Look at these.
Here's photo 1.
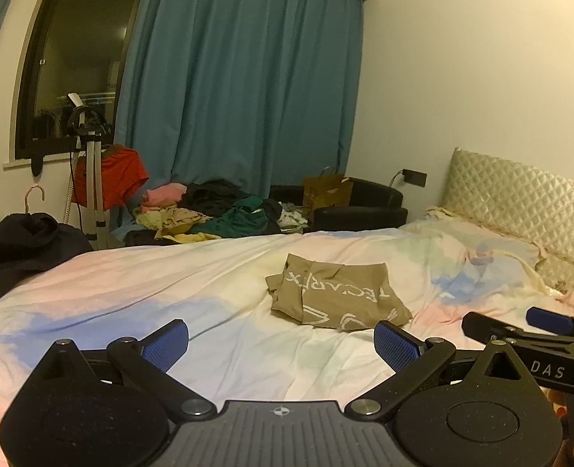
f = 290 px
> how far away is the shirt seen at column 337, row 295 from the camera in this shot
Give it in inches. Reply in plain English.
About 21.2 inches from the camera.
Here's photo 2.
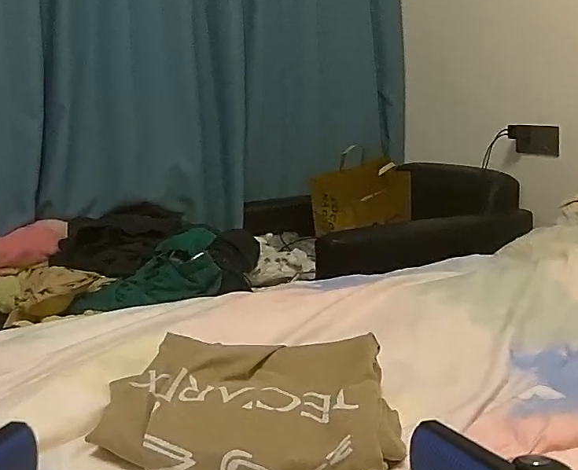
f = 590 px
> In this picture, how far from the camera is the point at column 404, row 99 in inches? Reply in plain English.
Approximately 83.1 inches.
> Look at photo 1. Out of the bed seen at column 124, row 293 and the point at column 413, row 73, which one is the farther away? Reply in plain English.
I think the point at column 413, row 73.
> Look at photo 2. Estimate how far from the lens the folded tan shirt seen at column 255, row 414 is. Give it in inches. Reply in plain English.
Estimated at 18.1 inches.
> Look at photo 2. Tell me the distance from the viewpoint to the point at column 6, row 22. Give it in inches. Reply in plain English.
It's about 57.4 inches away.
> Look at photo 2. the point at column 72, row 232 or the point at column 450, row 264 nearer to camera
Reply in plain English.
The point at column 450, row 264 is nearer the lens.
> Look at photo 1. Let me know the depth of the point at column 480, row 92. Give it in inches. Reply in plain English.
Approximately 46.7 inches.
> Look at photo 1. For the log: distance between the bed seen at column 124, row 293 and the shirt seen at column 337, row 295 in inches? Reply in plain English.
It comes to 16.3 inches.
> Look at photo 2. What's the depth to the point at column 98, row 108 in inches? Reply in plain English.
Around 64.7 inches.
